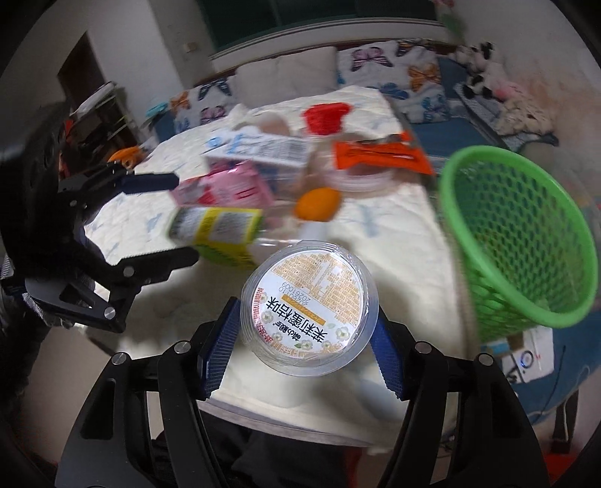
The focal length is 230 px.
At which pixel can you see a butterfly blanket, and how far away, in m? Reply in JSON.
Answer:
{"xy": [391, 64], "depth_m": 0.832}

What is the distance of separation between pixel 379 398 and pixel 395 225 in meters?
0.150

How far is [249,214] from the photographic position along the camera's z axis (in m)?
0.181

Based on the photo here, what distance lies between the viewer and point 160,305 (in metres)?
0.214

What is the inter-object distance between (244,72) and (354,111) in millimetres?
1035

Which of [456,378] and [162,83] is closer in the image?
[456,378]

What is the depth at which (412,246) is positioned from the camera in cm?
18.7

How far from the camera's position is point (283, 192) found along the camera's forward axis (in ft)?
0.800

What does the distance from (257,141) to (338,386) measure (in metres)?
0.227

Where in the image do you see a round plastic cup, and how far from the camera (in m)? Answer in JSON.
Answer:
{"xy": [310, 312], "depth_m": 0.106}

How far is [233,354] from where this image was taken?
0.163 m

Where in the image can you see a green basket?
(526,240)

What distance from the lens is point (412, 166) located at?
0.215 meters

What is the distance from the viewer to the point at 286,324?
4.13 inches

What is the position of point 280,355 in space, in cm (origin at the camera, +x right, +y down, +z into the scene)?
(-1.0, 5.2, 9.7)

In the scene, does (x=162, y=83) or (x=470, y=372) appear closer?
(x=470, y=372)

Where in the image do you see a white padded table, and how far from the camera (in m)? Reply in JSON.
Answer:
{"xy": [394, 233], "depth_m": 0.201}

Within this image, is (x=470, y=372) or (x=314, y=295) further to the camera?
(x=314, y=295)

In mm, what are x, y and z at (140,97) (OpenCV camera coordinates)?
(-1358, -1222, 1295)

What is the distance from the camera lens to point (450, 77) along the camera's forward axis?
846mm

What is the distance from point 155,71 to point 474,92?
212.1cm
